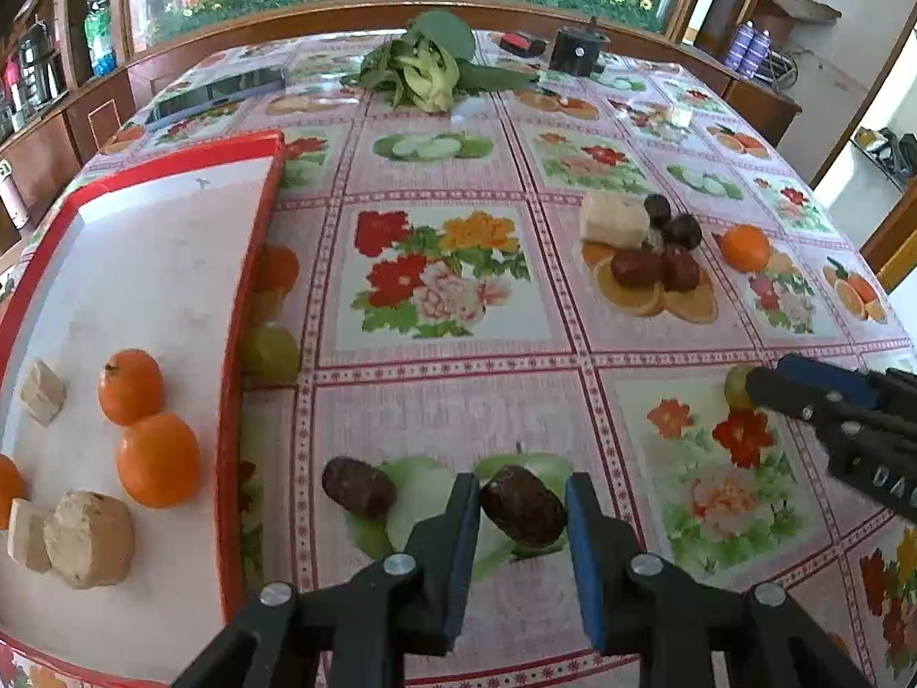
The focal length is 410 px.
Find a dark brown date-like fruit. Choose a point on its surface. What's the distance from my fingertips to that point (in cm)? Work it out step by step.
Where the fingertips would meet: at (520, 485), depth ≈ 13.1 cm
Dark brown date-like fruit: at (527, 511), depth ≈ 11.3 cm
Forward = object depth - fingertip depth = 11.3 - 13.1 = -1.8 cm
Right of the fingertips ≈ 0.2 cm
Down from the fingertips ≈ 0.3 cm
Distance = √(forward² + right² + down²) = √((-1.8)² + 0.2² + 0.3²) = 1.8 cm
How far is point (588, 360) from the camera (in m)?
0.187
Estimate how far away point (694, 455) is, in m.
0.173
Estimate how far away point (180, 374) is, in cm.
13.7
